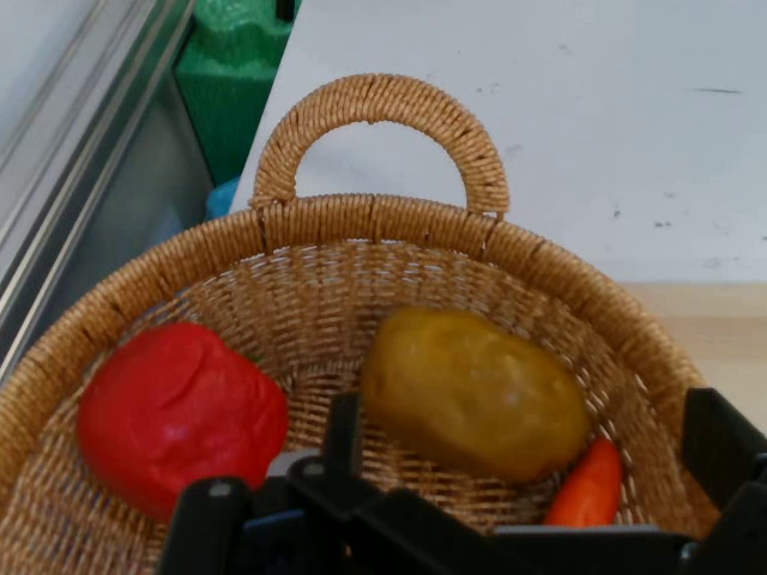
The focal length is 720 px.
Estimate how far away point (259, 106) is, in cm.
66.2
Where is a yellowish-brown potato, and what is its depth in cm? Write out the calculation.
Location: (475, 391)
Opposite edges: (372, 347), (580, 451)
Size in pixels = √((580 - 372)² + (451 - 347)²) = 233 px
Physical size ≈ 8.9 cm
Distance from the camera = focal length × physical size / size in pixels = 720 × 8.9 / 233 = 27.5 cm
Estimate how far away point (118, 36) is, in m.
0.561
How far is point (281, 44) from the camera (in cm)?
63.2
